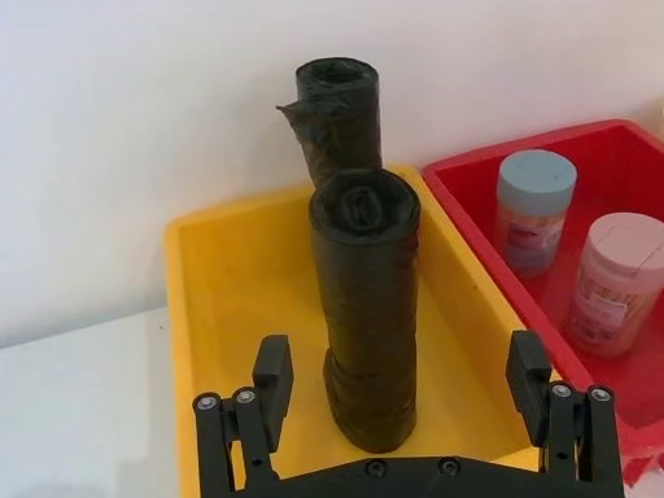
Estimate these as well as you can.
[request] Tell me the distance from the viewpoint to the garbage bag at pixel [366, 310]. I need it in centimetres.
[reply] Approximately 20.3 centimetres
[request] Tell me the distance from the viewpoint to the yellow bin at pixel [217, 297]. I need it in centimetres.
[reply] Approximately 38.6 centimetres
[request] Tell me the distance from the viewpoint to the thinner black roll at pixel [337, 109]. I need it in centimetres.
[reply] Approximately 26.3 centimetres
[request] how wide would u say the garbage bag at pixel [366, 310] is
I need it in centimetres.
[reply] Approximately 3.9 centimetres
